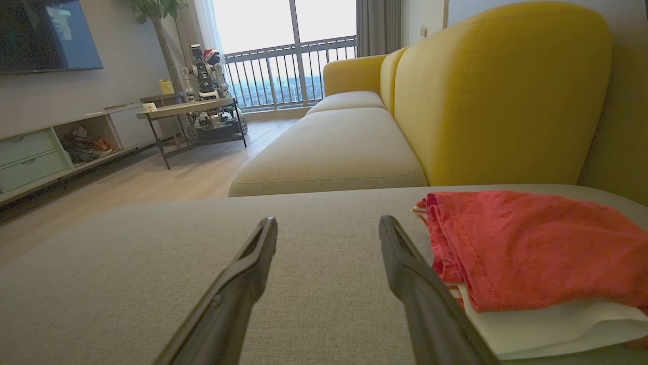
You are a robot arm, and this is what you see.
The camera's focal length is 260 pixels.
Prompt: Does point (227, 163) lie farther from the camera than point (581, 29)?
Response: Yes

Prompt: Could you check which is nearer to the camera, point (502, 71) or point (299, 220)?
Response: Point (299, 220), by the look of it.

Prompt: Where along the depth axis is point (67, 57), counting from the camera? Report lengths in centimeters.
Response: It's about 212 centimeters away.

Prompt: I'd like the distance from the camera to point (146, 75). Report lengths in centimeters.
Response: Roughly 301 centimeters.

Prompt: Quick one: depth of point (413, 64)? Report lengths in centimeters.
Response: 100 centimeters or so.

